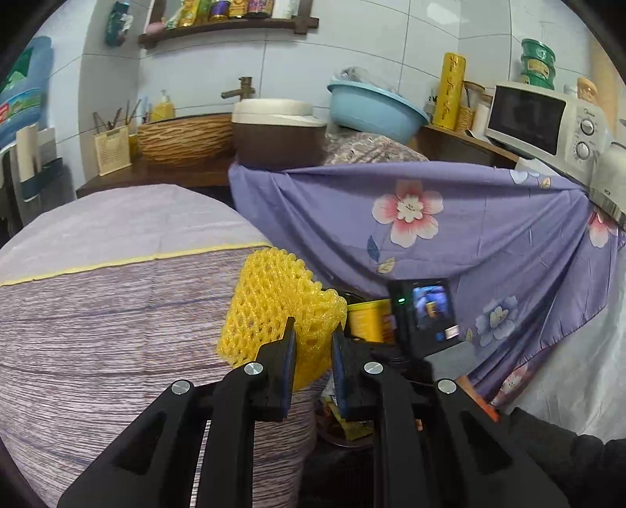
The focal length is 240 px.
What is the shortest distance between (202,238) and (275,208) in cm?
29.5

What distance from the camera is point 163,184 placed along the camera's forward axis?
0.442m

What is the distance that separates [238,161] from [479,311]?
0.715 m

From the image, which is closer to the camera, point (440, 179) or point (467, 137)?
point (440, 179)

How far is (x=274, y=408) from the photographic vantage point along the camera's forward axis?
0.064 meters

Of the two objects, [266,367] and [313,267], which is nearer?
[266,367]

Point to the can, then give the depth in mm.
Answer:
[368,321], 312 mm

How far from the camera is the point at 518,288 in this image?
0.395 m

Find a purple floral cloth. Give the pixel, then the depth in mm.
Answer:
[450, 235], 461 mm

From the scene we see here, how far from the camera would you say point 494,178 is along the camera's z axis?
1.176 feet

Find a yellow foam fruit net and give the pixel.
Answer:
(274, 301)

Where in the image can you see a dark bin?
(344,434)

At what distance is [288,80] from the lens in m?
0.761

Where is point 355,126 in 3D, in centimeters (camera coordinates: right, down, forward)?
(12.2, -40.0, 62.1)

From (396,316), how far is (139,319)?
0.256 m

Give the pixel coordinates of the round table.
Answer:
[98, 313]

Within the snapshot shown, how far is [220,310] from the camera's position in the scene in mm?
214

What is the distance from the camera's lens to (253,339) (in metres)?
0.123

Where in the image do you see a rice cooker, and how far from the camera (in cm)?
(278,133), 48.2 cm

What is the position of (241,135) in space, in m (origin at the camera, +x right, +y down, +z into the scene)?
(-0.172, -0.303, 0.498)

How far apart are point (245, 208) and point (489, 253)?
57.7cm

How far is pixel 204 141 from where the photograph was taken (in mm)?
533

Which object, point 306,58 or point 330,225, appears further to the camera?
point 306,58
